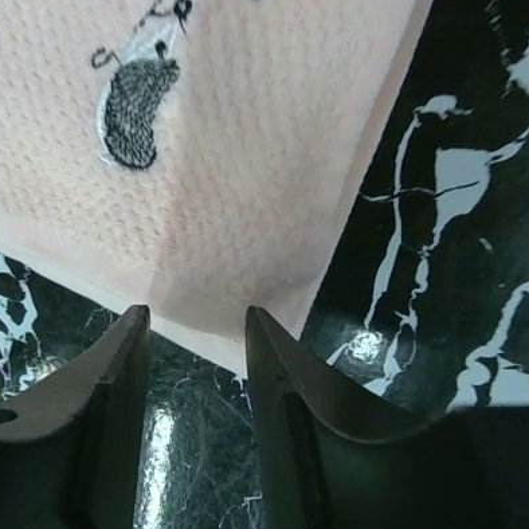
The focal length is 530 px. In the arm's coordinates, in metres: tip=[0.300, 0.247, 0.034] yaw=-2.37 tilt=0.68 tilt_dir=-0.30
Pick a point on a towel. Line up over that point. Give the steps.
Towel: pixel (145, 108)
Where the gripper would land: (217, 298)
Gap right in the image ≈ -0.020 m
Gap up in the image ≈ 0.058 m
Image right, in the arm's axes = (cos(yaw), sin(yaw)) = (cos(-2.37), sin(-2.37)) = (-0.717, -0.697)
Image up, in the arm's axes = (-sin(yaw), cos(yaw)) = (0.697, -0.717)
Move = gap right × image right + gap up × image up = -0.020 × (-0.717, -0.697) + 0.058 × (0.697, -0.717) = (0.055, -0.028) m
Target = tip + move = (0.300, 0.247) + (0.055, -0.028) = (0.355, 0.219) m
Distance to move = √(0.055² + (-0.028)²) = 0.062 m
Lined up before moving (within 0.02 m)? 0.062 ≥ 0.02, so no
